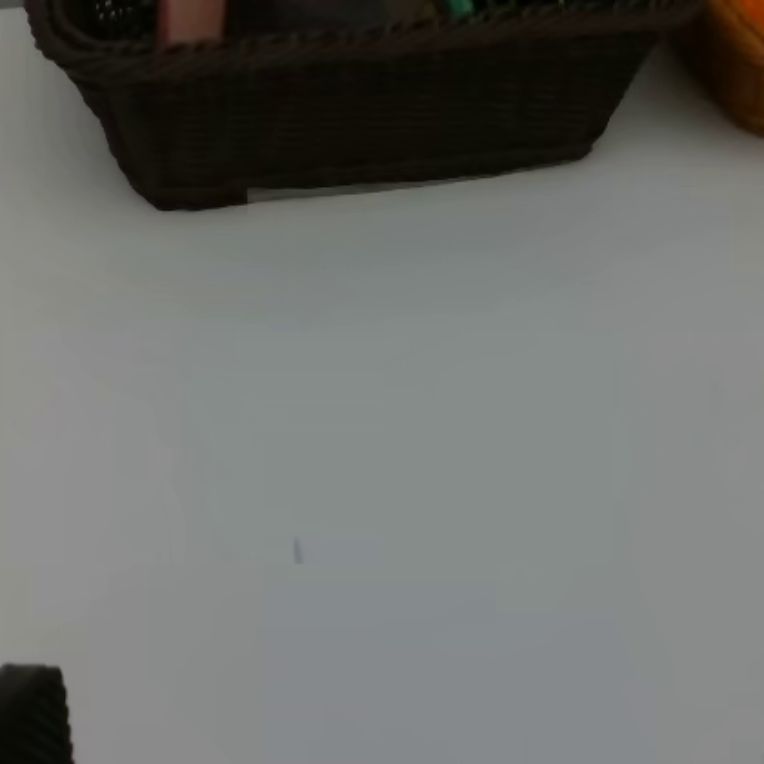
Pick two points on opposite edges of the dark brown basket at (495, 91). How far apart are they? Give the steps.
Physical size ≈ 24.5 cm
Opposite edges: (82, 95), (621, 95)
Size in the image = 621 - 82 = 539 px
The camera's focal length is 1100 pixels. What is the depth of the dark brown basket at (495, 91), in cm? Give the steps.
Distance = focal length · physical size / size in the image = 1100 · 24.5 / 539 = 50.0 cm
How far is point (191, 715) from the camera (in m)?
0.377
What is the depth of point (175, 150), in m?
0.500
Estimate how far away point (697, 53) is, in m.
0.619
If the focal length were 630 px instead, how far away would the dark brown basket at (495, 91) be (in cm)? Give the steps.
Distance = focal length · physical size / size in the image = 630 · 24.5 / 539 = 28.6 cm
